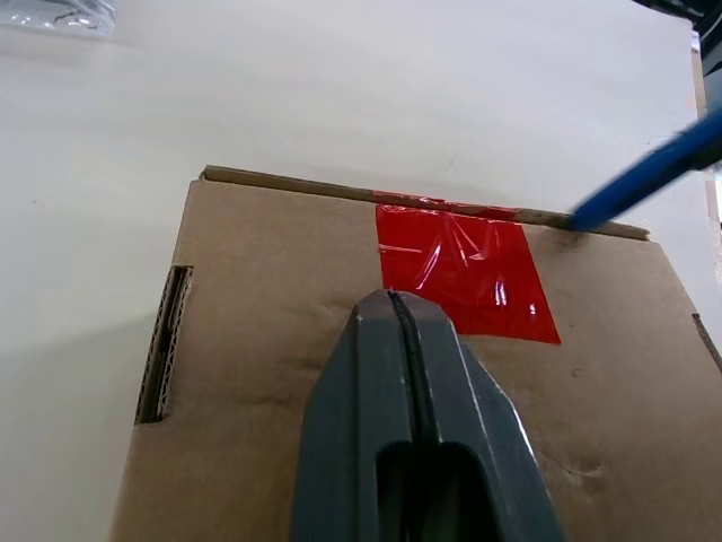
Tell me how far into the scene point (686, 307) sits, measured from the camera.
13.1 centimetres

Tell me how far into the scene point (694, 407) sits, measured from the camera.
11.1 centimetres

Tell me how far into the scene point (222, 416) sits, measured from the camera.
8.3 centimetres

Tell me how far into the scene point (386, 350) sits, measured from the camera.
6.9 centimetres

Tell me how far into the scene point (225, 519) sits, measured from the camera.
7.3 centimetres

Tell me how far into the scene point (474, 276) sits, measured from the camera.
11.7 centimetres

